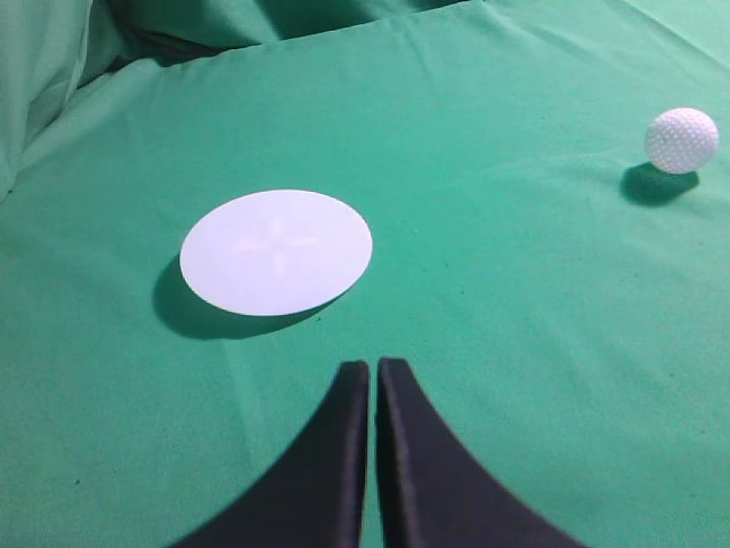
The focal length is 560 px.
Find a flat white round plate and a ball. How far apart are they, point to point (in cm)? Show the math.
Flat white round plate: pixel (276, 252), depth ~ 34.7 cm
Ball: pixel (681, 139), depth ~ 33.4 cm
Difference across the image ~ 25.1 cm
Depth difference = 34.7 - 33.4 = 1.3 cm
Straight-line distance = sqrt(difference across the image**2 + depth difference**2) = sqrt(25.1**2 + 1.3**2) = 25.1 cm
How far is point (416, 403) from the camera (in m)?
0.096
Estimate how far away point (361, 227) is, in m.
0.359
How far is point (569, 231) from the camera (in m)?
0.333
